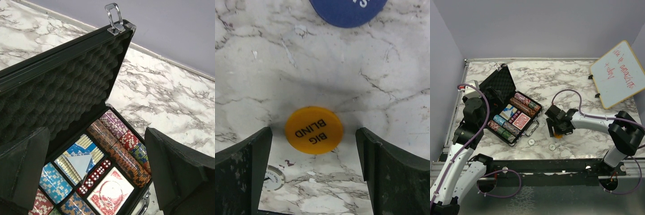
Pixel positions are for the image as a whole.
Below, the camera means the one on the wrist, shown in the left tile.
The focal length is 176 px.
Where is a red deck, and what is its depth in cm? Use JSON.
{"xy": [109, 192], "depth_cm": 36.3}
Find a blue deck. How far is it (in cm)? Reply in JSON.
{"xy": [87, 144], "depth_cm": 38.7}
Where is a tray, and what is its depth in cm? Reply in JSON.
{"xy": [98, 166], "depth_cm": 38.3}
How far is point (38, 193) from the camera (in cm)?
30.0
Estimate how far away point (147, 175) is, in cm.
38.9
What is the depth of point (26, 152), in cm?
10.4
